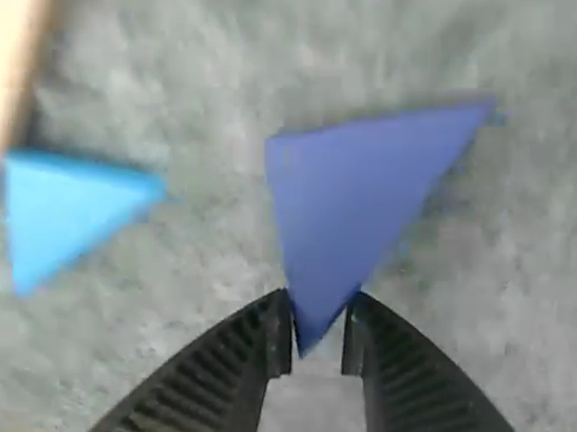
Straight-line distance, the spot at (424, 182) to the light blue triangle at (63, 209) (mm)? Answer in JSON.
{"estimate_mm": 80}
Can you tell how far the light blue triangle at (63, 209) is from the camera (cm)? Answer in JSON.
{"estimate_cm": 12.7}
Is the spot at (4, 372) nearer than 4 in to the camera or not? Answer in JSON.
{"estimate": false}
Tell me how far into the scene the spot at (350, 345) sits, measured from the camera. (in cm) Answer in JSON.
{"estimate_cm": 11.7}
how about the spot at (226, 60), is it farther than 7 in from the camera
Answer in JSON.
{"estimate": false}
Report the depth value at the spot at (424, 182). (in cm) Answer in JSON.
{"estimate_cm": 11.6}
